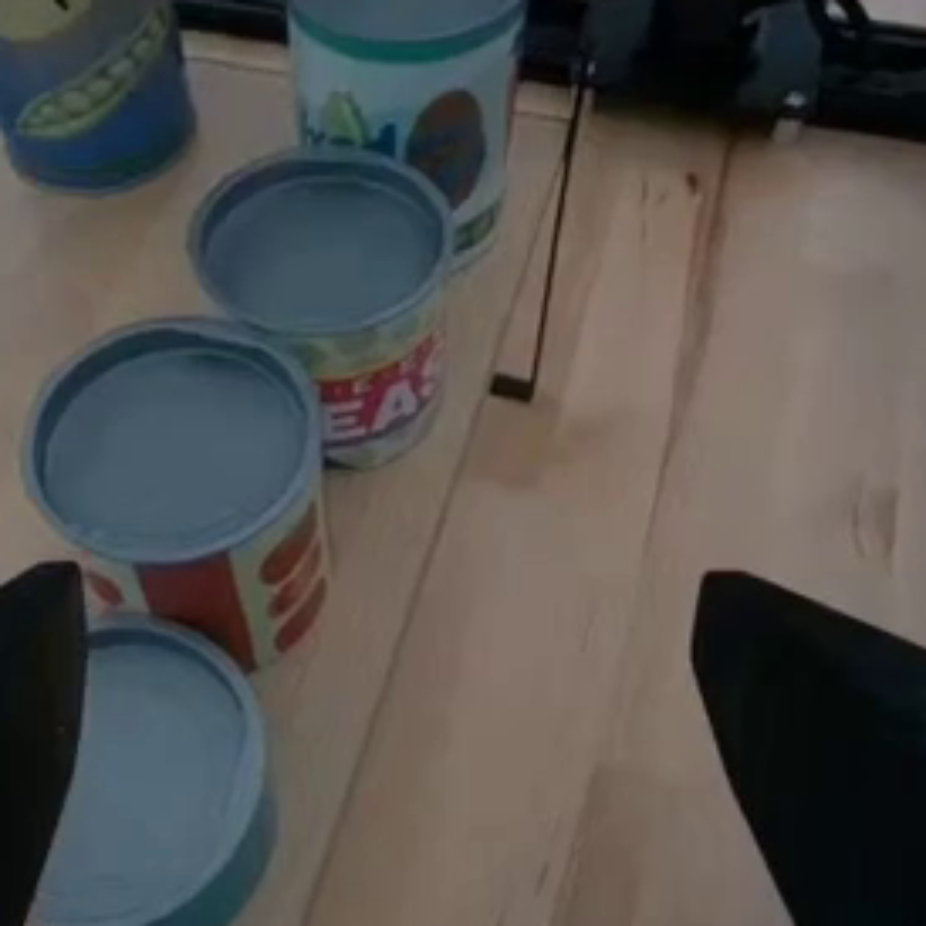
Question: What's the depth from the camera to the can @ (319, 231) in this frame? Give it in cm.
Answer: 26.7cm

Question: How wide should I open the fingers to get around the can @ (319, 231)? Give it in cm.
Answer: 7.5cm

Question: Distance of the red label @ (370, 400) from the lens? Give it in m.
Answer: 0.263m

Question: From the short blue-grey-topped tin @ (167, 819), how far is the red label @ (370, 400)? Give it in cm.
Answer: 10.6cm

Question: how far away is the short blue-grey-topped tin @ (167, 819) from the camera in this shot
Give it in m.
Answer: 0.211m

